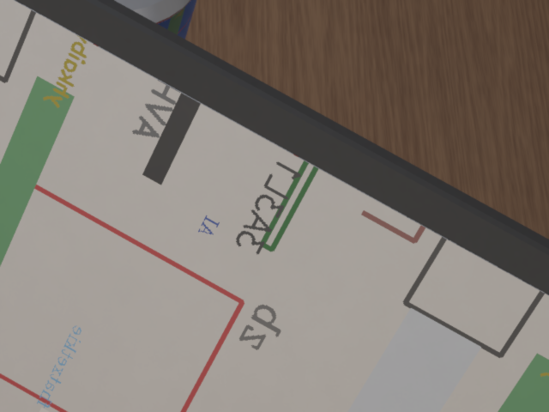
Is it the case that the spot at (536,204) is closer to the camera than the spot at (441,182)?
no
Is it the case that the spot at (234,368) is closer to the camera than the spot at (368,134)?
yes
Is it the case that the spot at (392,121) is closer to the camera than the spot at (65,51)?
no
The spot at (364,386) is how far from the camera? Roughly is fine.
0.28 m or so.
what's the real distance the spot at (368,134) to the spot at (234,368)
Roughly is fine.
Estimated: 0.24 m.
